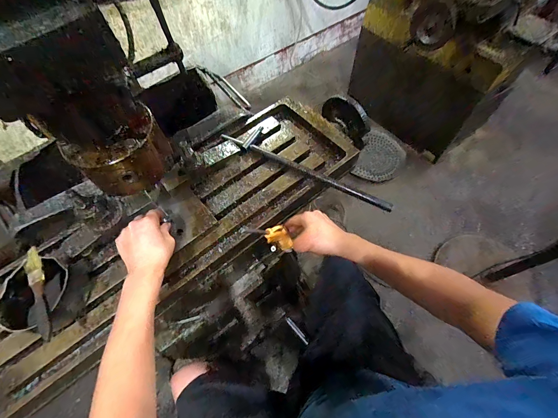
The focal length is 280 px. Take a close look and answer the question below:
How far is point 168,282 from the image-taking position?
0.494 metres

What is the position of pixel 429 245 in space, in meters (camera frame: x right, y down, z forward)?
(0.839, 0.202, 1.541)

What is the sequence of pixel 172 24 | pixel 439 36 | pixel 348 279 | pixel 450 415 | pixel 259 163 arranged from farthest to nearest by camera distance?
pixel 172 24, pixel 439 36, pixel 348 279, pixel 259 163, pixel 450 415

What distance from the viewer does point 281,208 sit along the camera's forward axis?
0.538 m

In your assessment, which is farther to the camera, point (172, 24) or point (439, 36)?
point (172, 24)

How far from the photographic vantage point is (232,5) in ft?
4.981

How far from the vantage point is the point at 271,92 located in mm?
2101

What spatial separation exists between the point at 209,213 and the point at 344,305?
1.167 feet

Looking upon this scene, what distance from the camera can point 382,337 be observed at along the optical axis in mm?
580

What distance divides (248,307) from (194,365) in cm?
18.4

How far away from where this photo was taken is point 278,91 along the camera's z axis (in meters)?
2.139

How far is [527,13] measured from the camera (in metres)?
1.241

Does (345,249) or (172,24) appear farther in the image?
(172,24)

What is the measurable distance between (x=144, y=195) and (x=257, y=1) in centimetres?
158.9

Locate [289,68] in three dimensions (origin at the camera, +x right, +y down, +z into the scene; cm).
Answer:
(7.8, -106.5, 210.4)

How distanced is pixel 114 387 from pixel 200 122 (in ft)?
1.632

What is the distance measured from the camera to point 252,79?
1963mm

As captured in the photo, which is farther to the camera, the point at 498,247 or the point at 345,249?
the point at 498,247

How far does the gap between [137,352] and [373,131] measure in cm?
172.8

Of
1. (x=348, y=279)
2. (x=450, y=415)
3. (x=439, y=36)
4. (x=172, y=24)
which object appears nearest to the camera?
(x=450, y=415)

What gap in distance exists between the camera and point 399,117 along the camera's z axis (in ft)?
5.792

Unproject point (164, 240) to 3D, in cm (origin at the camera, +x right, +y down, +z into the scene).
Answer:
(-17.6, 4.9, 42.8)

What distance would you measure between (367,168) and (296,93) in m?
1.018
